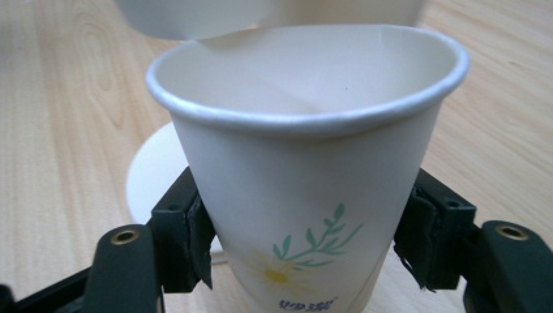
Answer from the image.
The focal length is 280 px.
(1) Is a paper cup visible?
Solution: Yes
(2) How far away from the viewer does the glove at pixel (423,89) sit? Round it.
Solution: Glove not visible
